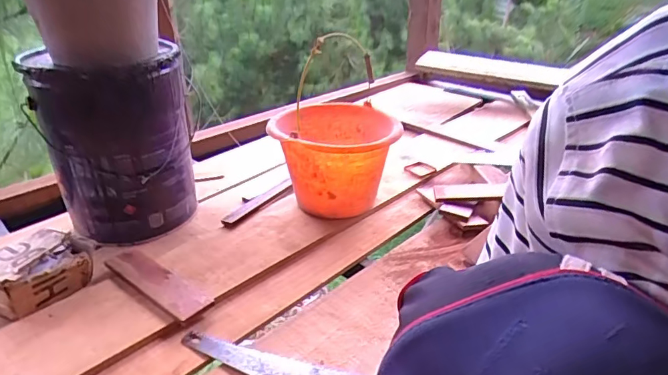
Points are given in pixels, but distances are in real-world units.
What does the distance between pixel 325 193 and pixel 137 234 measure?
0.391m

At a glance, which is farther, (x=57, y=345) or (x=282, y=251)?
(x=282, y=251)

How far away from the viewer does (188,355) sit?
72.4 centimetres

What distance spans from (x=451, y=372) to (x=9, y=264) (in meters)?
0.827

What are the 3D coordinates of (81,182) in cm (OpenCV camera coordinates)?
(-46.6, -0.9, 88.0)

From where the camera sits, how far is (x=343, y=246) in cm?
95.8

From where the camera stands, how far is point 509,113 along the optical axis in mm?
1500

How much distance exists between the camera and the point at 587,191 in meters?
0.224

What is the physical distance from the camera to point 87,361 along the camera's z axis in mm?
698

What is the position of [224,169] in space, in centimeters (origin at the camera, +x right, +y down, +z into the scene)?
(-29.3, -4.7, 127.3)

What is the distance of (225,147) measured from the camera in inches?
52.57

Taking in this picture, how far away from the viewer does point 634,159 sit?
0.220m

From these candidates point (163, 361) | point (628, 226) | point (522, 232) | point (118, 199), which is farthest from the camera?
point (118, 199)

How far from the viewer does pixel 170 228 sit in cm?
100.4

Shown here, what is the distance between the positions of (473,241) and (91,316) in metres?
0.680

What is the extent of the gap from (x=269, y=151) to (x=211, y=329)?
69.2 cm

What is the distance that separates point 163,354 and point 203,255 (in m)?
0.225

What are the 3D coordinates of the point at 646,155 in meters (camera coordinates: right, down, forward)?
(0.143, -0.015, 0.219)

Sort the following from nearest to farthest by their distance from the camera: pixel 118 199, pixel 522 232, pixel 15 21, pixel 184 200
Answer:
pixel 522 232, pixel 118 199, pixel 184 200, pixel 15 21

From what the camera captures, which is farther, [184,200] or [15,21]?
[15,21]

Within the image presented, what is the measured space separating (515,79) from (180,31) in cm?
191.7

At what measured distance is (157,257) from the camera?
3.009 feet

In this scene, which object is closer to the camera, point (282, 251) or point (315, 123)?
point (282, 251)
